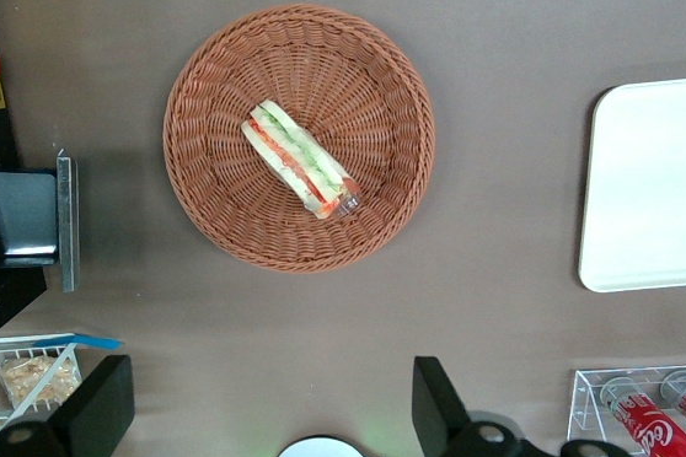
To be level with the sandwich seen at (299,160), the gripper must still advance 33 cm.
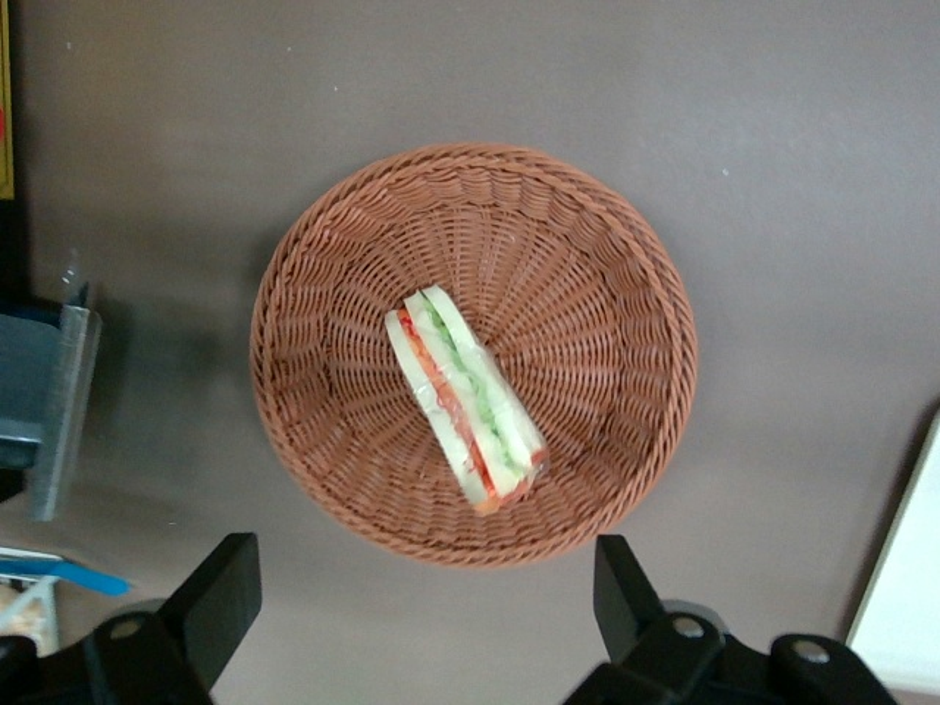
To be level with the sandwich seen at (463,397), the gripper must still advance 18 cm.
